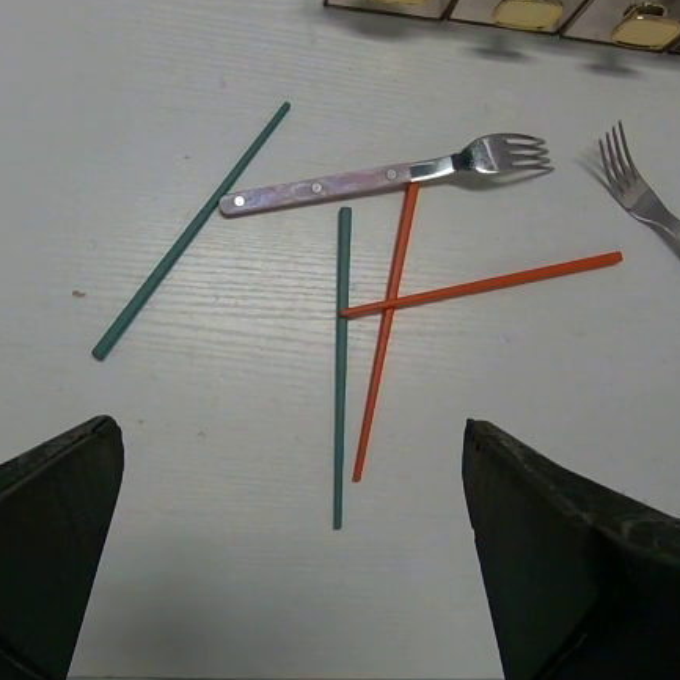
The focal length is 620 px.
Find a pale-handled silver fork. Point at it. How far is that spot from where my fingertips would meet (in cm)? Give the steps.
Where the fingertips would meet: pixel (289, 433), depth ≈ 14.9 cm
Pale-handled silver fork: pixel (503, 153), depth ≈ 37.5 cm
Ahead = object depth - fingertip depth = 37.5 - 14.9 = 22.6 cm
Right of the fingertips ≈ 12.3 cm
Down from the fingertips ≈ -14.6 cm
Distance = sqrt(ahead^2 + right^2 + down^2) = sqrt(22.6^2 + 12.3^2 + (-14.6)^2) = 29.6 cm
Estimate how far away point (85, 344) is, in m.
0.344
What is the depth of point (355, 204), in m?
0.373
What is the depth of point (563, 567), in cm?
8.9
